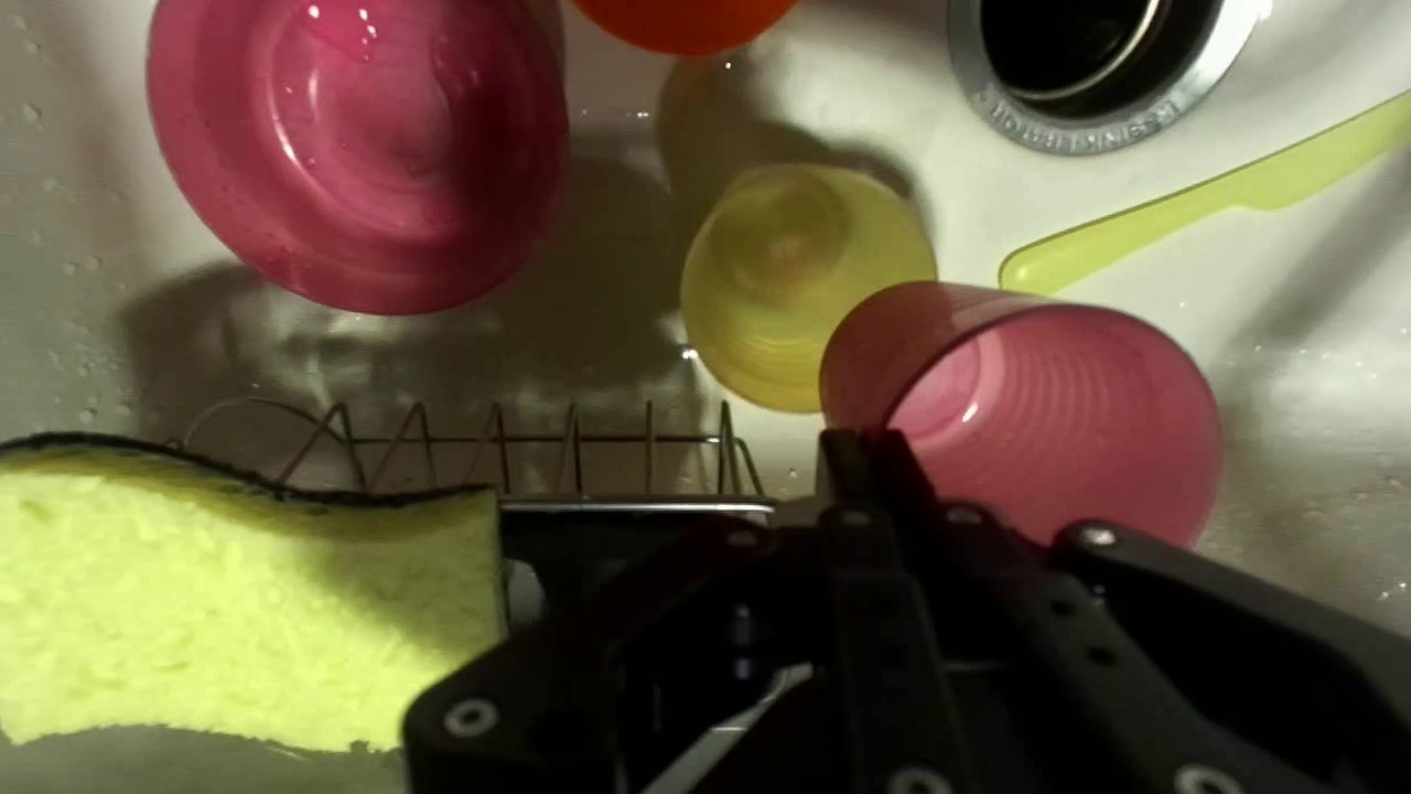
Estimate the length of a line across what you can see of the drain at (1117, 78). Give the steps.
Physical size ≈ 10.0 cm
Edges: (956, 78), (1223, 78)
Apparent size = 1223 - 956 = 267 px
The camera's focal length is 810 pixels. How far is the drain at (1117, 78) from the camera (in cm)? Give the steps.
Distance = focal length · physical size / apparent size = 810 · 10.0 / 267 = 30.3 cm
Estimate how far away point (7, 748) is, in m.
0.196
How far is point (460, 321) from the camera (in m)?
0.315
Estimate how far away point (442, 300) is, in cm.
27.3
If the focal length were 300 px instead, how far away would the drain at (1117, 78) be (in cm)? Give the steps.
Distance = focal length · physical size / apparent size = 300 · 10.0 / 267 = 11.2 cm
